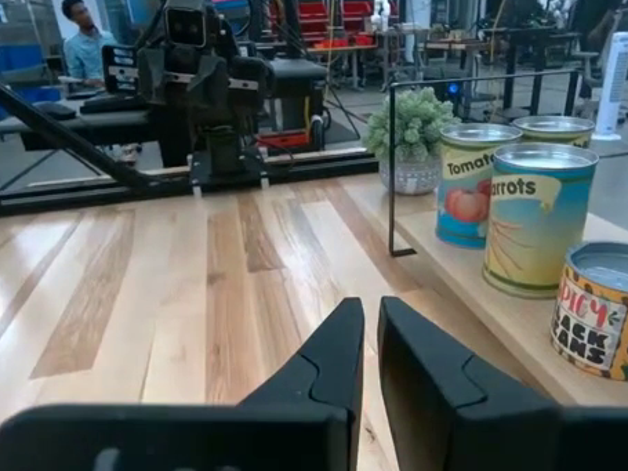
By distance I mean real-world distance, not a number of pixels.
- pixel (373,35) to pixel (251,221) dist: 145.6 in
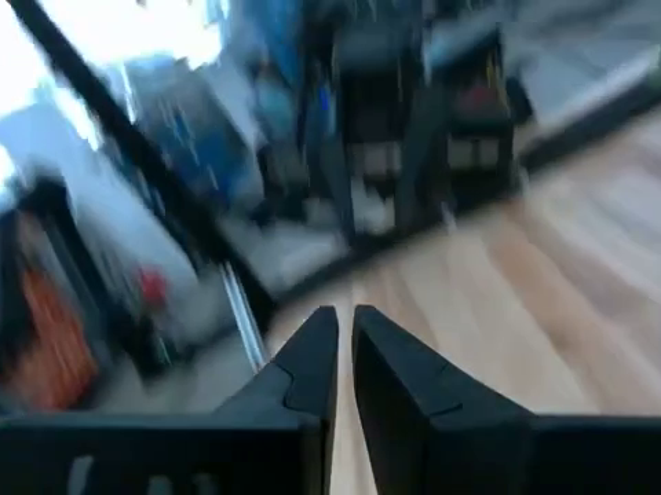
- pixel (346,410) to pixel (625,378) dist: 9.2 in
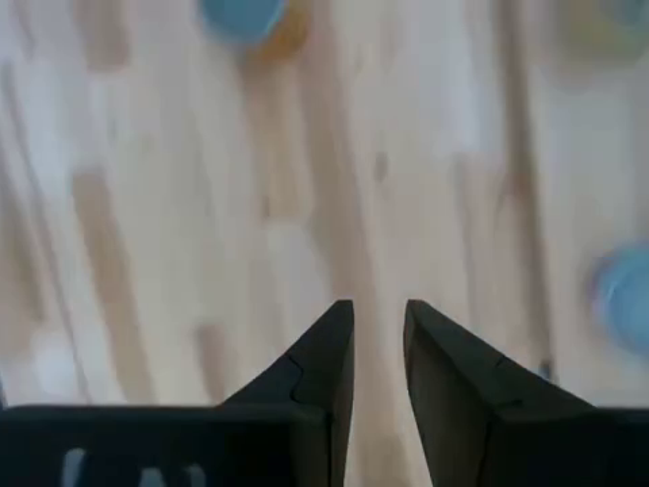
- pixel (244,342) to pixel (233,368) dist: 1.1 in
